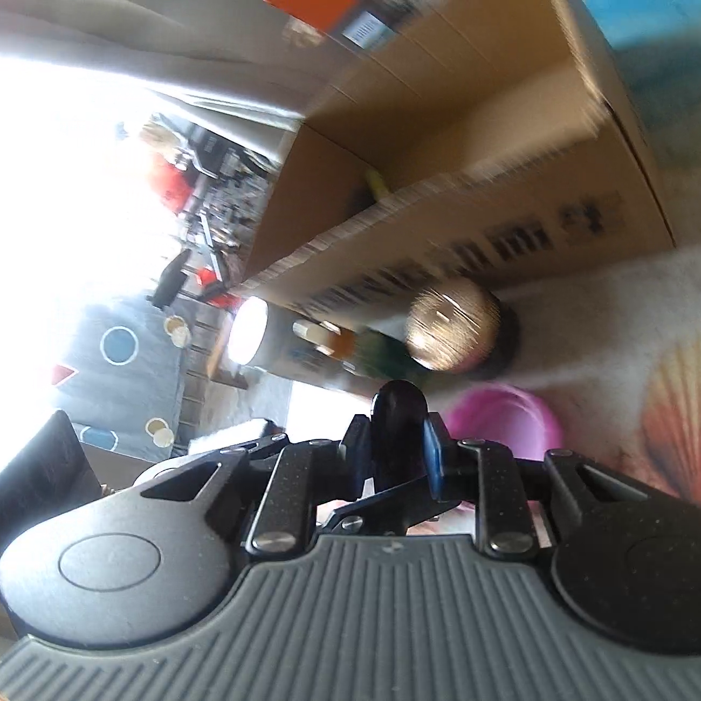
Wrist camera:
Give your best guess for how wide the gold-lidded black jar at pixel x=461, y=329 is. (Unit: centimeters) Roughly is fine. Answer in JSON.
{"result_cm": 7}

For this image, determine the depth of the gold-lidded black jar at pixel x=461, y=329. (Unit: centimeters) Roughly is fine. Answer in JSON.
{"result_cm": 23}

